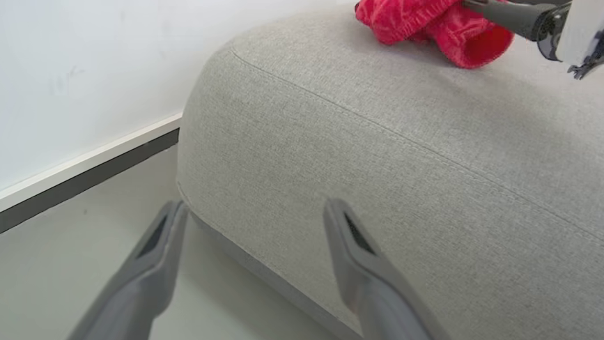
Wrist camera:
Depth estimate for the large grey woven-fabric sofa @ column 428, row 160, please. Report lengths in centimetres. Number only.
31.3

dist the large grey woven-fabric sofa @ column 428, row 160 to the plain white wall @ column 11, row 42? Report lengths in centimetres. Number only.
48.4

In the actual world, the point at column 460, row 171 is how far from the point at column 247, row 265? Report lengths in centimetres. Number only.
29.3

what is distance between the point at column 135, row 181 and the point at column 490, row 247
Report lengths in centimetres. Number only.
57.6

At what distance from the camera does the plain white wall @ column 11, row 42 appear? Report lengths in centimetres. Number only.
36.1

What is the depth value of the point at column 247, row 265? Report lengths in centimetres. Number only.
46.6

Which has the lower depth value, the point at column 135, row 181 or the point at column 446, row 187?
point at column 446, row 187

